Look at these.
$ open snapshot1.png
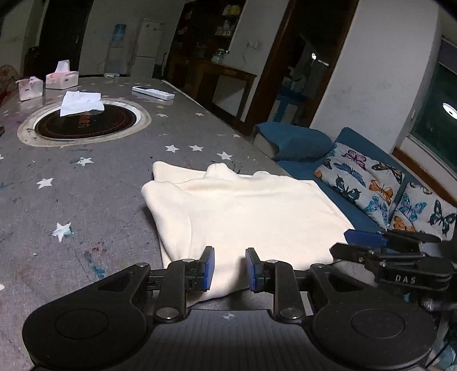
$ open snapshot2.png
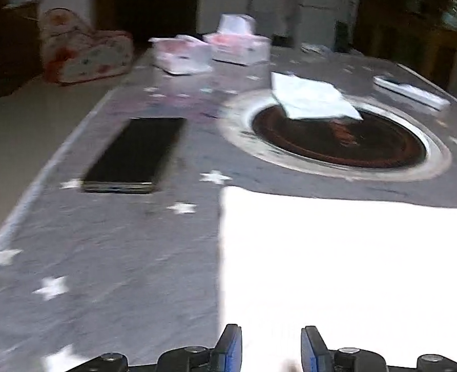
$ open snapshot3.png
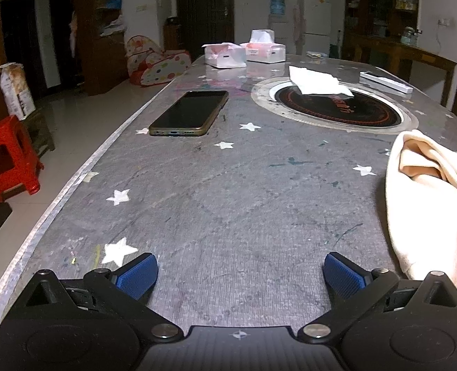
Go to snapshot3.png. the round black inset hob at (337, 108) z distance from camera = 401mm
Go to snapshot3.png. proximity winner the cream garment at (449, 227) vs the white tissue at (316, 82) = the cream garment
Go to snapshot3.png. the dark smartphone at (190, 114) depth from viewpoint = 350mm
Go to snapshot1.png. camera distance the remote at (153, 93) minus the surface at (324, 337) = 518mm
